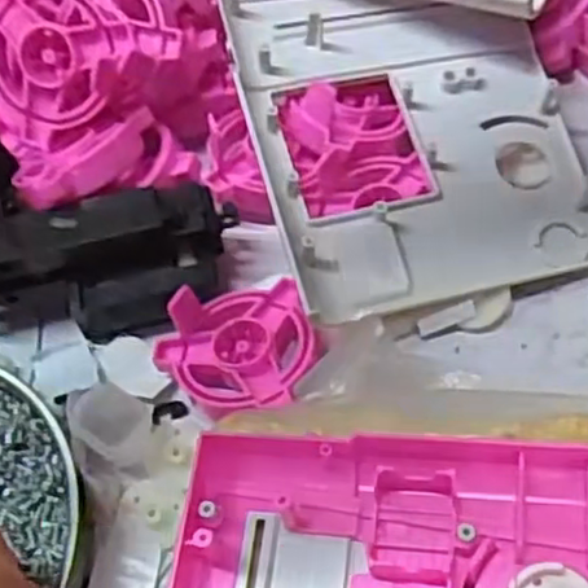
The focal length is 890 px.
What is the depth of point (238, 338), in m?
0.288
